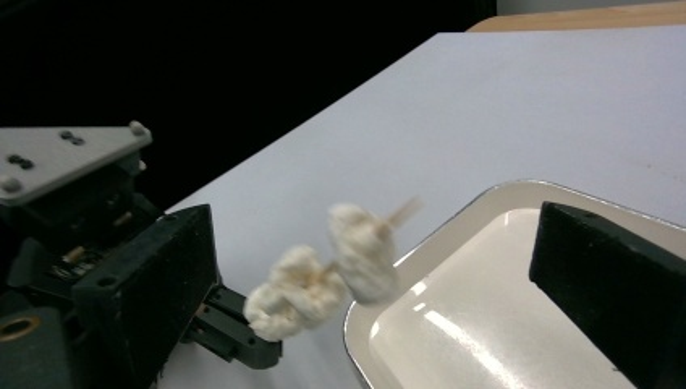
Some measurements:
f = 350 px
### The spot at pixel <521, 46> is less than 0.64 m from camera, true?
Yep.

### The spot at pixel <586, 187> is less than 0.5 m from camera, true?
Yep.

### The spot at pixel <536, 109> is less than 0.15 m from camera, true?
Nope.

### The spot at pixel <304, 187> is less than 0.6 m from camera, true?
Yep.

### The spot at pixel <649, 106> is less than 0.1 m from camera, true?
Nope.

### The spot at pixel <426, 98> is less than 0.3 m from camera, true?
Nope.

